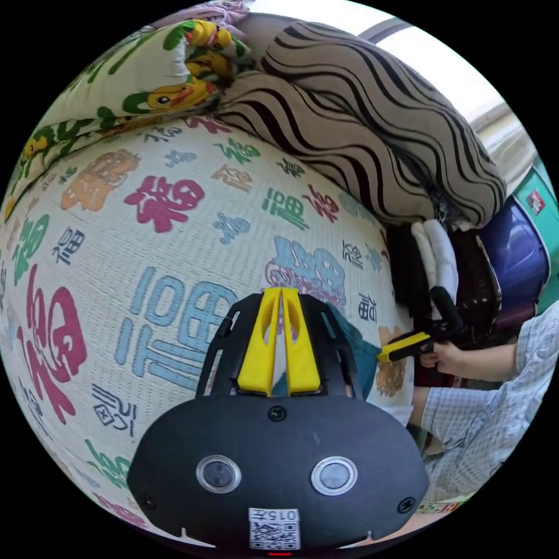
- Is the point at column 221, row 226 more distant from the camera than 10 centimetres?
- yep
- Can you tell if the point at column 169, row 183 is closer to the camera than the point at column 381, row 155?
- yep
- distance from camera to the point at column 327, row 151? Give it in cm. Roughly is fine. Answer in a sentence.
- From the look of it, the point at column 327, row 151 is 35 centimetres from the camera.
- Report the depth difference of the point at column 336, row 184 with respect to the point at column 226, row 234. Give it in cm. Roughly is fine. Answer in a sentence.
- The distance from the camera to the point at column 336, row 184 exceeds that to the point at column 226, row 234 by 21 centimetres.
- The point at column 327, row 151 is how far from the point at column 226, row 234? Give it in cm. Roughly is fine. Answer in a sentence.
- distance from the point at column 226, row 234 to the point at column 327, row 151 is roughly 37 centimetres
